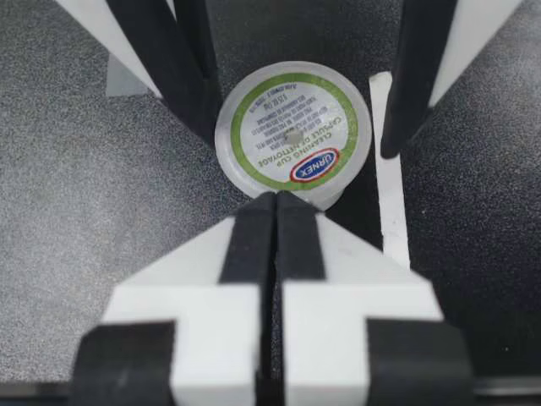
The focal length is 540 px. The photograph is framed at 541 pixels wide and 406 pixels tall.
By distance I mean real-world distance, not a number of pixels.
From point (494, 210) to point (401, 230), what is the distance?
3.5 centimetres

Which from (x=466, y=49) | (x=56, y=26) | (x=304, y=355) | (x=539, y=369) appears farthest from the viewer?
(x=56, y=26)

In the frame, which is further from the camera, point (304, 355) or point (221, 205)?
point (221, 205)

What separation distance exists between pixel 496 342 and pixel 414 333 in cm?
14.2

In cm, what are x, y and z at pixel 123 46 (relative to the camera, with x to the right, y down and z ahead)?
(-2.9, -3.3, 10.7)

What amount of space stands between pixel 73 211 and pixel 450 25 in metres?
0.17

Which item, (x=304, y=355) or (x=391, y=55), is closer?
(x=304, y=355)

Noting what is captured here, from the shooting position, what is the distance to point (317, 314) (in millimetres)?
67

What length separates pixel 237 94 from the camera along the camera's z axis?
14.3 cm

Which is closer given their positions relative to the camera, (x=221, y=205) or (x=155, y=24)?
(x=155, y=24)

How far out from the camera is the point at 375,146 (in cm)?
21.2

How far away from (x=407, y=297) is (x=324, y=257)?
0.02 m

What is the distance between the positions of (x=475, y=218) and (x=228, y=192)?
0.09 m

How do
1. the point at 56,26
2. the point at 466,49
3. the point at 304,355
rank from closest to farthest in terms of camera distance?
the point at 304,355 < the point at 466,49 < the point at 56,26

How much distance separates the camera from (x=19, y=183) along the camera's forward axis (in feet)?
0.73

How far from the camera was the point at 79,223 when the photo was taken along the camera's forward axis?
0.21 metres

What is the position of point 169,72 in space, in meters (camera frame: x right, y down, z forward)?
(-0.021, -0.030, 0.115)

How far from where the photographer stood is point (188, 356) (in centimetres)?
6.1

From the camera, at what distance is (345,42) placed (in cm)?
22.6

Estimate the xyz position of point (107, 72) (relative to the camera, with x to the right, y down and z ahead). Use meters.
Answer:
(-0.070, -0.060, 0.234)

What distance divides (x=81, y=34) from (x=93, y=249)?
3.97 inches

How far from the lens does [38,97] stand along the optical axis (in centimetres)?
23.5

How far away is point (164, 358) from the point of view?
0.06m
